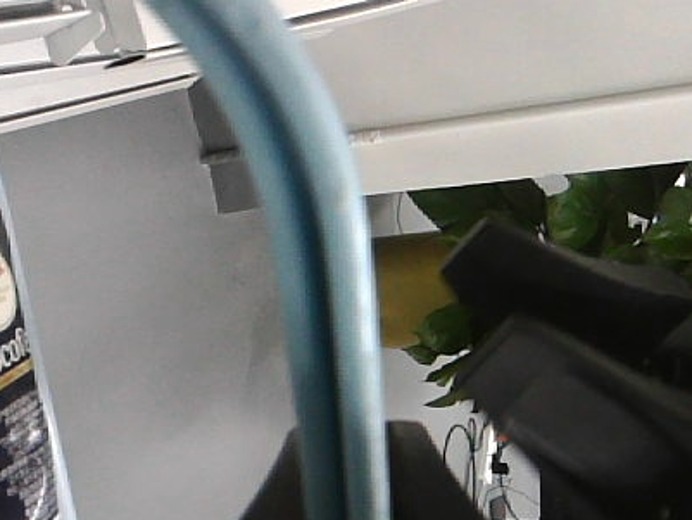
Input: Where along the depth axis is the spot at pixel column 156, row 234, counting from the camera? Use cm. Round it. Format: JSON
Output: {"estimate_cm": 147}
Input: How far is the spot at pixel column 16, row 372 from the spot at pixel column 171, row 263? Use cm. Round it. Format: JSON
Output: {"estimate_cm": 129}
Input: At what distance from the camera does the spot at pixel column 487, row 196 appear? Use cm. Round it. Format: JSON
Output: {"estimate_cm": 171}
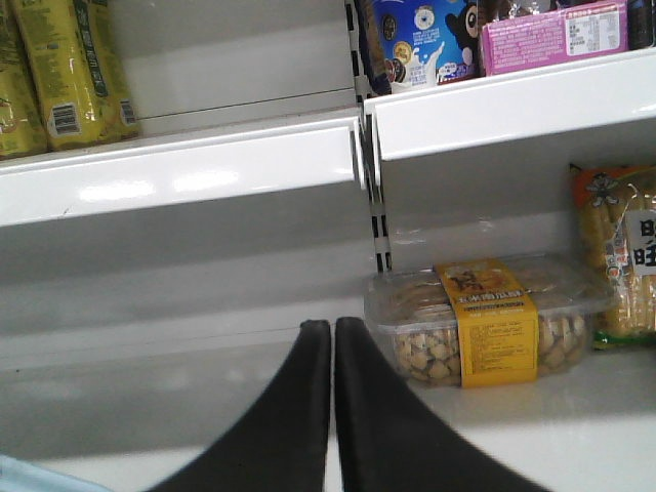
Input: Where along the depth axis is the spot at pixel column 361, row 456, counting from the camera? Use cm. Round it. Format: JSON
Output: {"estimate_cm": 7}
Input: How far is the spot at pixel column 329, row 300 from the spot at pixel column 614, row 282? Use cm. Round it. Format: JSON
Output: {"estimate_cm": 32}
Input: At what distance from the camera does the spot at pixel column 144, row 394 appear? Use cm. Round it. Format: JSON
Output: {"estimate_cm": 61}
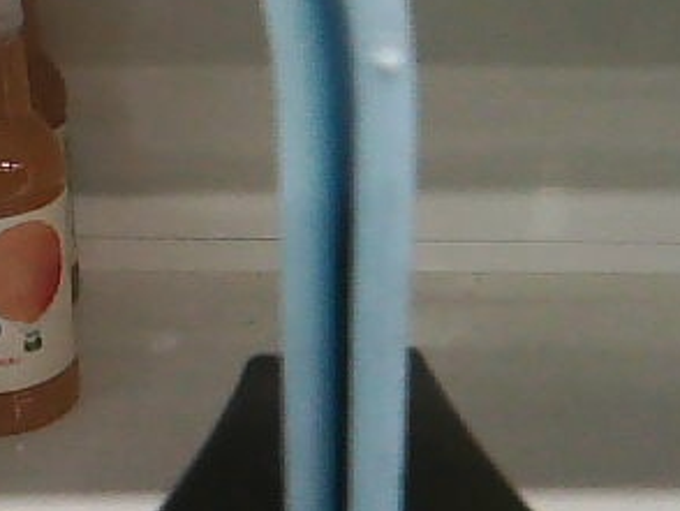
Input: Where along the depth axis is the spot at pixel column 172, row 341, counting from the camera? Use cm. Round it. Format: JSON
Output: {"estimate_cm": 60}
Input: How far is the spot at pixel column 352, row 1 from the spot at pixel column 452, row 19? Use cm. Round it. Format: JSON
Output: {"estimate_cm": 53}
Input: At what distance from the camera does the spot at pixel column 454, row 283 appear? Use cm. Round it. Format: JSON
Output: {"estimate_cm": 64}
